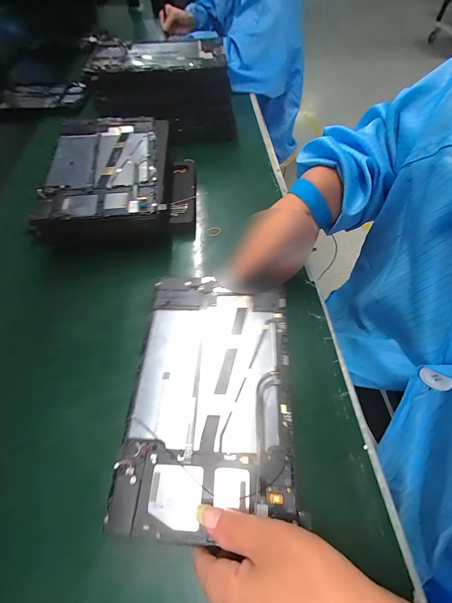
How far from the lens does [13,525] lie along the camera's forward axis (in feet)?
0.766

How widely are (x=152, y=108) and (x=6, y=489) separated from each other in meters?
0.551

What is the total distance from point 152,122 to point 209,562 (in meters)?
0.552

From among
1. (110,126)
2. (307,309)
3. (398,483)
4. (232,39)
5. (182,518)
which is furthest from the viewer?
(232,39)

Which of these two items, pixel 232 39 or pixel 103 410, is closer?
pixel 103 410

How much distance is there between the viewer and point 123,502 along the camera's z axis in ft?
0.710

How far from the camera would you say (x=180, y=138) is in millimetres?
521

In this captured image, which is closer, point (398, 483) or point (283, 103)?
point (398, 483)

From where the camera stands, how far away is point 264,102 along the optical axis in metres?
0.822

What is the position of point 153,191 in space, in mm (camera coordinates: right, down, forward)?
(-96, -147, 358)

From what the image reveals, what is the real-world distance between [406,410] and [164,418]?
208mm

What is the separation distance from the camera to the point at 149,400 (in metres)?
0.255

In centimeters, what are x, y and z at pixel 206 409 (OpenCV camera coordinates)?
(-1.8, 9.9, 24.8)

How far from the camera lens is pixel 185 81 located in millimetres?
463

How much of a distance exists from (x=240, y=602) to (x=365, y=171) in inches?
13.55

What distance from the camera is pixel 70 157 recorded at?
1.306ft

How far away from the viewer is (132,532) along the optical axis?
206 mm

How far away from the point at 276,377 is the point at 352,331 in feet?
0.442

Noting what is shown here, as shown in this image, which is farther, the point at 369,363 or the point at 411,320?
the point at 369,363

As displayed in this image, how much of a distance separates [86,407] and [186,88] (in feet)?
1.721

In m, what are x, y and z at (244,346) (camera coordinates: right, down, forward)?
(0.020, 0.046, 0.278)

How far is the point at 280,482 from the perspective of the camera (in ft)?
0.712

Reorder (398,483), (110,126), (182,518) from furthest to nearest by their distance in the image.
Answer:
(110,126)
(398,483)
(182,518)
